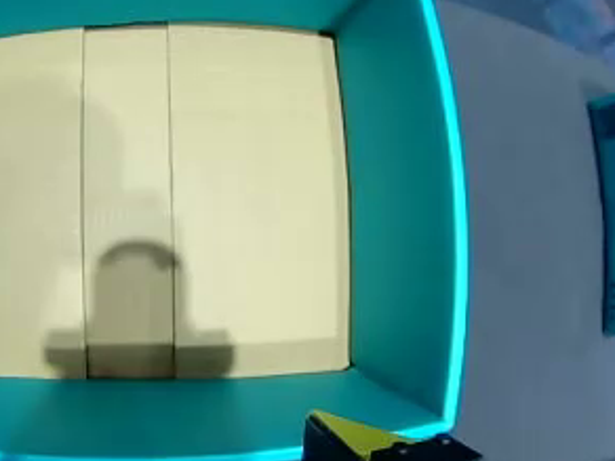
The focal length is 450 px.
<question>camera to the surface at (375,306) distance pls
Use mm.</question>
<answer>around 328 mm</answer>
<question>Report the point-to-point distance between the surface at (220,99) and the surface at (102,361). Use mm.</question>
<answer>around 221 mm</answer>
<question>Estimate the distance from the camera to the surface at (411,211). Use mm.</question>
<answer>around 284 mm</answer>
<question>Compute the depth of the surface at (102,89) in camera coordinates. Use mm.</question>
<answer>around 303 mm</answer>
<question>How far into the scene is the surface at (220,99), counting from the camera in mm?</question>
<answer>around 334 mm</answer>
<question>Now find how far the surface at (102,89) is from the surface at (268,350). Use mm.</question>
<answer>around 240 mm</answer>
